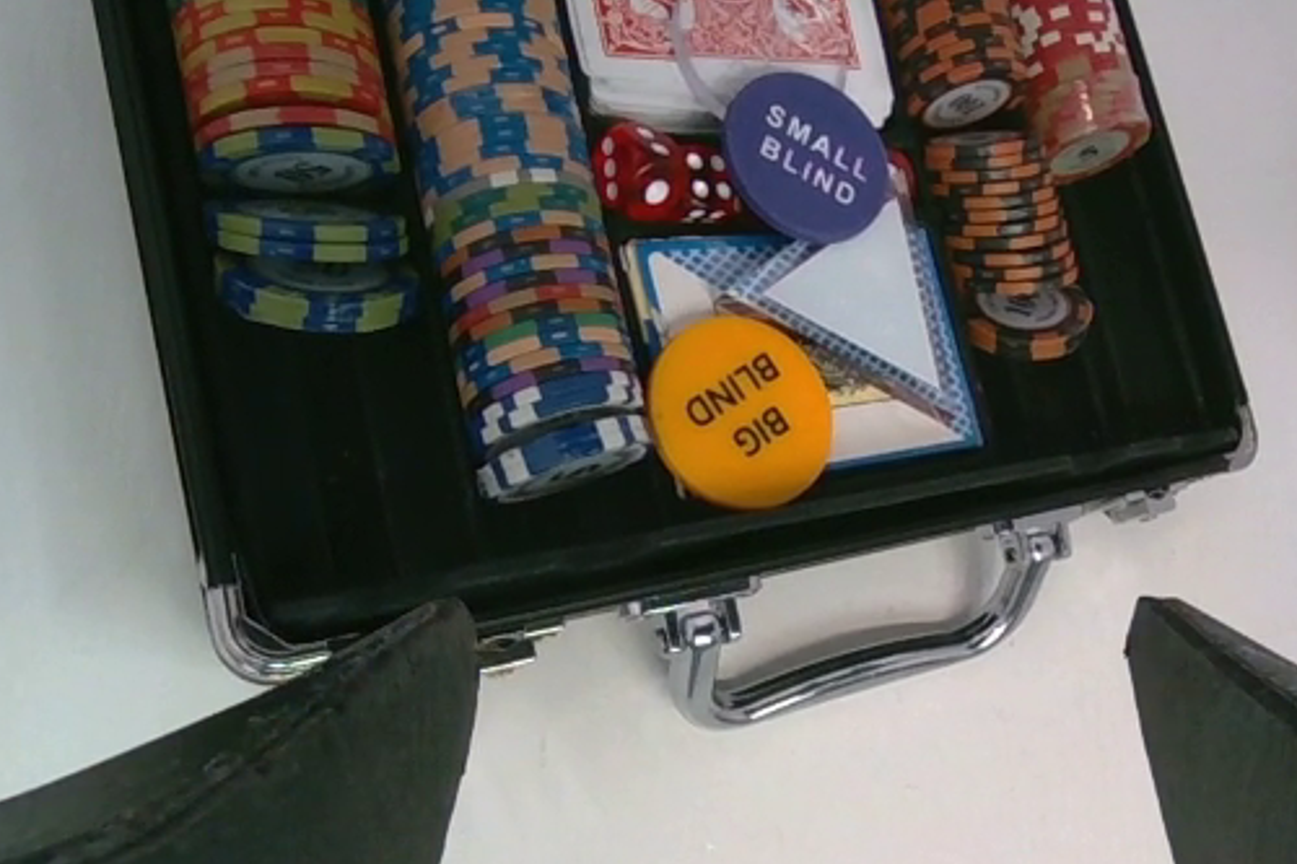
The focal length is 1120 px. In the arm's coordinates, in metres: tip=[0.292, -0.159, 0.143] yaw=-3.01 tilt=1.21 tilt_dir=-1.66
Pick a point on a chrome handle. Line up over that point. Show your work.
Chrome handle: pixel (867, 660)
Spot straight below the gripper: (530, 706)
Gap right in the image ≈ 0.091 m
Gap up in the image ≈ 0.015 m
Image right, in the arm's axes = (cos(yaw), sin(yaw)) = (cos(-3.01), sin(-3.01)) = (-0.991, -0.131)
Image up, in the arm's axes = (-sin(yaw), cos(yaw)) = (0.131, -0.991)
Move = gap right × image right + gap up × image up = 0.091 × (-0.991, -0.131) + 0.015 × (0.131, -0.991) = (-0.088, -0.027) m
New position = tip + move = (0.292, -0.159) + (-0.088, -0.027) = (0.204, -0.186) m
Length of the move = √((-0.088)² + (-0.027)²) = 0.092 m
Lined up before moving (within 0.02 m)? 0.092 ≥ 0.02, so no
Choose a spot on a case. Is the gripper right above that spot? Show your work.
Case: pixel (346, 528)
Spot straight below the gripper: (530, 706)
Gap right in the image ≈ -0.046 m
Gap up in the image ≈ 0.035 m
Image right, in the arm's axes = (cos(yaw), sin(yaw)) = (cos(-3.01), sin(-3.01)) = (-0.991, -0.131)
Image up, in the arm's axes = (-sin(yaw), cos(yaw)) = (0.131, -0.991)
Move = gap right × image right + gap up × image up = -0.046 × (-0.991, -0.131) + 0.035 × (0.131, -0.991) = (0.050, -0.029) m
New position = tip + move = (0.292, -0.159) + (0.050, -0.029) = (0.342, -0.188) m
Length of the move = √(0.050² + (-0.029)²) = 0.058 m
Lined up (within 0.02 m)? 0.058 ≥ 0.02, so no
